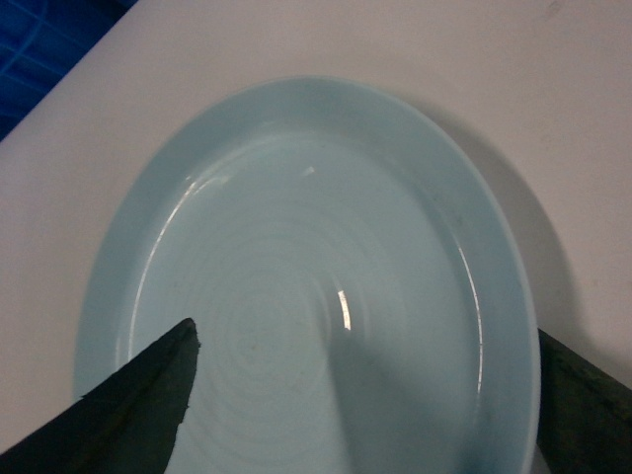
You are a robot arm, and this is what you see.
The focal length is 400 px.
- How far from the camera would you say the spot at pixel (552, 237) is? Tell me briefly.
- 4.0in or so.
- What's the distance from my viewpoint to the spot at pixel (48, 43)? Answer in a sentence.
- It's 11.4in away.
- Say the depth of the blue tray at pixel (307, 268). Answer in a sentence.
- I'd estimate 5.4in.
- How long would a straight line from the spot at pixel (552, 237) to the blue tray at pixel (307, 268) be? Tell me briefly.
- approx 2.9in
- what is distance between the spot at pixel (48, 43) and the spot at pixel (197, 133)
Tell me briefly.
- approx 8.6in
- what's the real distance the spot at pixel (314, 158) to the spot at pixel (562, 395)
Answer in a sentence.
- The distance is about 4.1in.
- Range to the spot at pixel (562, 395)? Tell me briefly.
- About 3.2in from the camera.
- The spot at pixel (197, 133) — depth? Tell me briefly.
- About 6.6in from the camera.
